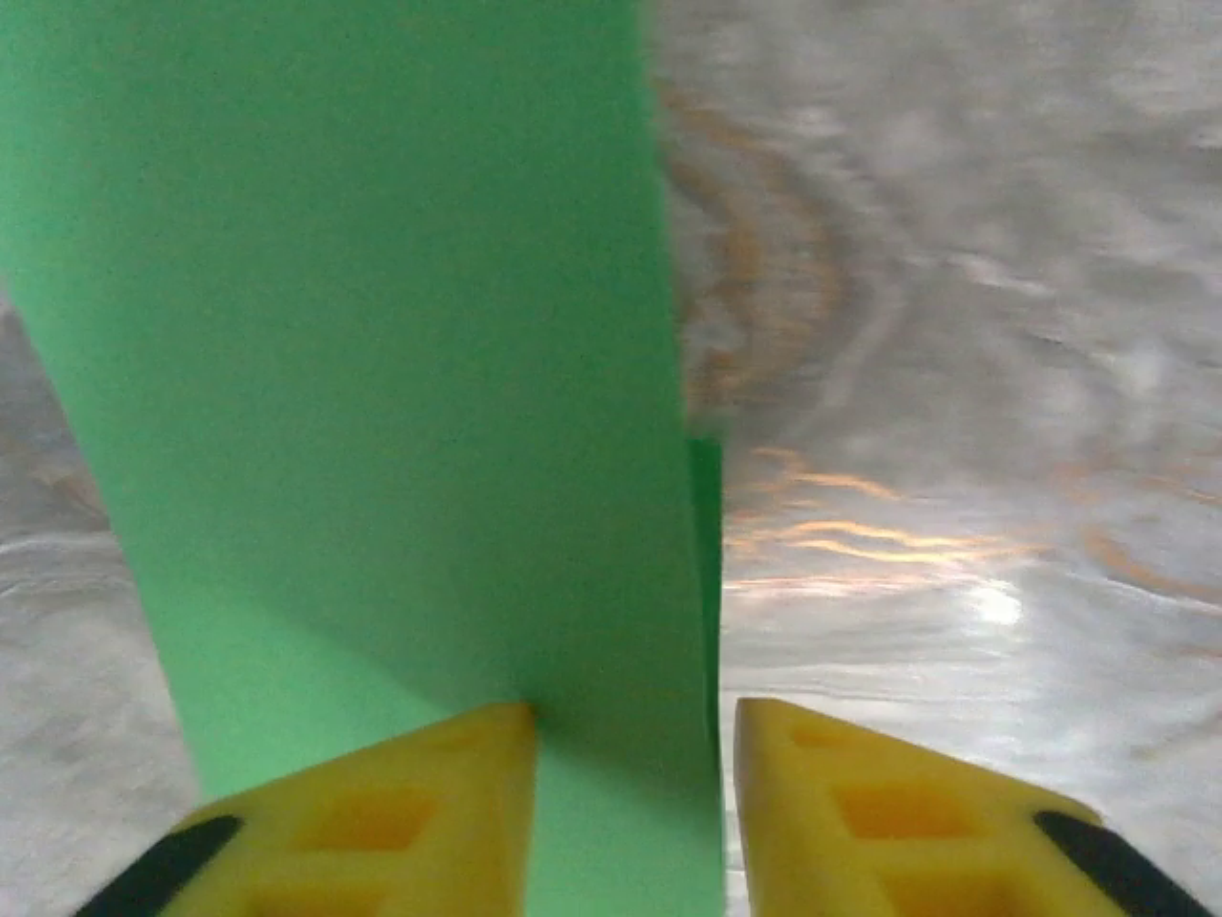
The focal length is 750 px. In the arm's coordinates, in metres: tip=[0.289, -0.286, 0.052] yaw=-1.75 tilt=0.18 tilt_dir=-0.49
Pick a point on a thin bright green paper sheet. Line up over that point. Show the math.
Thin bright green paper sheet: at (333, 258)
Where the gripper would land: (625, 673)
Error right in the picture ≈ -0.038 m
Error up in the picture ≈ 0.058 m
Picture right, in the arm's axes = (cos(yaw), sin(yaw)) = (cos(-1.75), sin(-1.75)) = (-0.178, -0.984)
Picture up, in the arm's axes = (-sin(yaw), cos(yaw)) = (0.984, -0.178)
Move = error right * picture right + error up * picture up = -0.038 * (-0.178, -0.984) + 0.058 * (0.984, -0.178) = (0.064, 0.027) m
Target = tip + move = (0.289, -0.286) + (0.064, 0.027) = (0.353, -0.259) m
Distance to move = sqrt(0.064^2 + 0.027^2) = 0.069 m
Lined up to begin with (within 0.02 m)? 0.069 >= 0.02, so no
